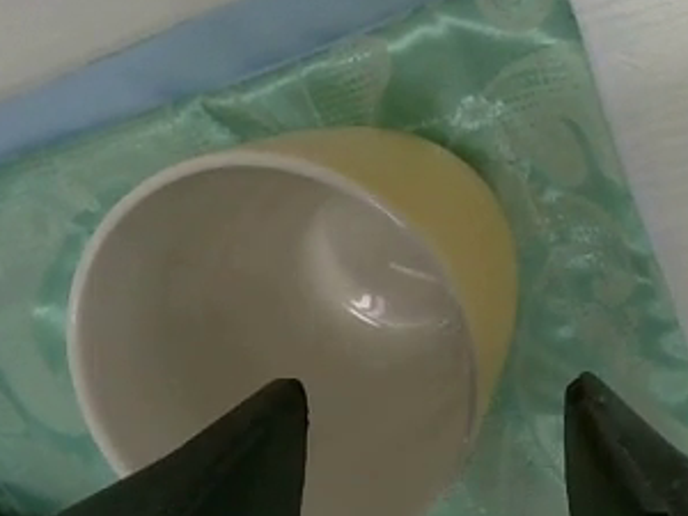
Estimate the distance between the camera and the surface at column 1, row 267. Use mm. Reply in plain English.
Answer:
In camera coordinates, the surface at column 1, row 267 has a depth of 294mm.
Depth order question: does the surface at column 395, row 455 come after the surface at column 517, row 514 going away from the camera? Yes or no?
Answer:
No
Taking depth into account, what's the distance between the surface at column 166, row 67 and the surface at column 535, row 271 in mm? Reply in plain English.
Answer:
The surface at column 166, row 67 and the surface at column 535, row 271 sit about 119mm from each other.
need distance the surface at column 1, row 267 to the surface at column 517, row 514
Use mm. Reply in plain English.
Answer:
The 3D distance between the surface at column 1, row 267 and the surface at column 517, row 514 comes to 175mm.
